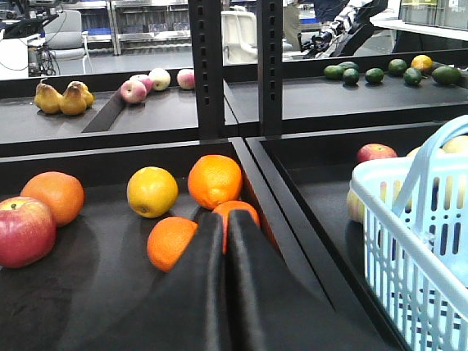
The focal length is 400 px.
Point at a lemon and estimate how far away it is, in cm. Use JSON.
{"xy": [151, 187], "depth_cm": 65.4}
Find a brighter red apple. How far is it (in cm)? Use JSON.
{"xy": [18, 227], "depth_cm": 54.8}
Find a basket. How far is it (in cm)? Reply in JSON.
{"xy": [450, 295], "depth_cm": 29.1}
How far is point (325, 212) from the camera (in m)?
0.682
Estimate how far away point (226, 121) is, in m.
0.944
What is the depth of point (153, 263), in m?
0.537
